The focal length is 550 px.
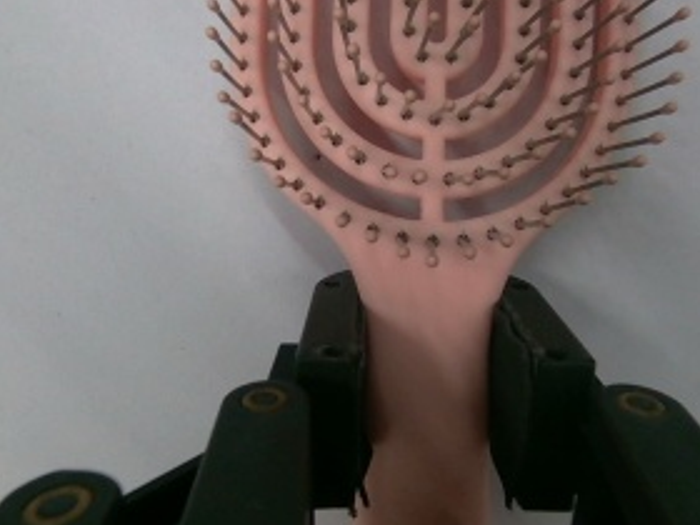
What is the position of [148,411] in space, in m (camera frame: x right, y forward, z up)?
(-0.041, 0.112, -0.031)

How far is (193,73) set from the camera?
104mm

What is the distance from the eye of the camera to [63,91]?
0.348 feet

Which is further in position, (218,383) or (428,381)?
(218,383)

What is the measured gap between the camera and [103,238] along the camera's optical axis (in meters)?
0.11

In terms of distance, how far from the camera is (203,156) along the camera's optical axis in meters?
0.11

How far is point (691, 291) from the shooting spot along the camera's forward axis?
104 millimetres

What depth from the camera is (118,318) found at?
0.11 meters

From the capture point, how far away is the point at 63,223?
0.11 metres

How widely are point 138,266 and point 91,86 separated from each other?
35 millimetres

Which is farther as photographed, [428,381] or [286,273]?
[286,273]

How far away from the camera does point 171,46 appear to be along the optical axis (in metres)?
0.10

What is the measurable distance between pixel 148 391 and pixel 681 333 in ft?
0.35

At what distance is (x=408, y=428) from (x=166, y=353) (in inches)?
2.22

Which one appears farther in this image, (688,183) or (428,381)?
(688,183)

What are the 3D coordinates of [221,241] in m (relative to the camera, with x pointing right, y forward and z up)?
(-0.025, 0.107, 0.004)

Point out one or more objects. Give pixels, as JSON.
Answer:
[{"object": "pink brush", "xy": [438, 161]}]
